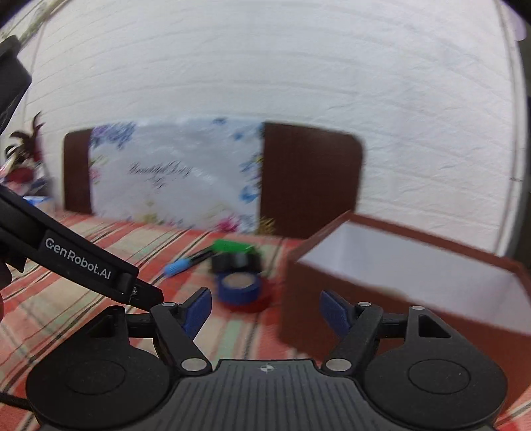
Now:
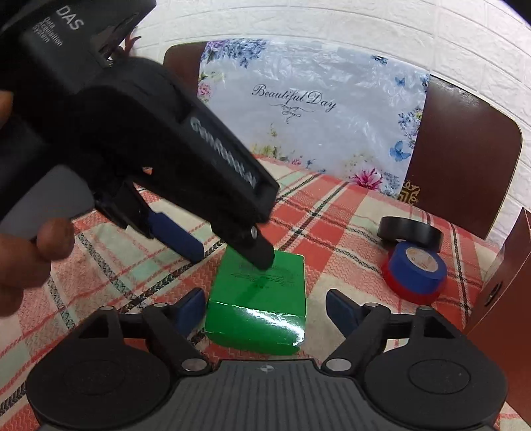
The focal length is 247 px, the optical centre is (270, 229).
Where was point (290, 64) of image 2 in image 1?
[153, 142]
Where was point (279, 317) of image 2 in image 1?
hidden
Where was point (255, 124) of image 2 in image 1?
[135, 197]
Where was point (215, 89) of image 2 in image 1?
[102, 171]
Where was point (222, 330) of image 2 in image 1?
hidden
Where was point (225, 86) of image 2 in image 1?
[109, 168]
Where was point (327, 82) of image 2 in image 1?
[182, 151]
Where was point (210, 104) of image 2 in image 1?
[100, 186]
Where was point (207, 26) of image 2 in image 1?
[92, 113]
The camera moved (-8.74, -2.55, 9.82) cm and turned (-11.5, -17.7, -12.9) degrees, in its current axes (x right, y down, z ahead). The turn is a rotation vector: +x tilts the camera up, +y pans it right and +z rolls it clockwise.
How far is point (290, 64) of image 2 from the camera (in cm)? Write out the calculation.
In image 1: (153, 142)
Lens distortion: too large to triangulate
Depth ≈ 38.1 cm
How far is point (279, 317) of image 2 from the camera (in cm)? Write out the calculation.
In image 1: hidden, so can't triangulate
Depth ≈ 11.7 cm
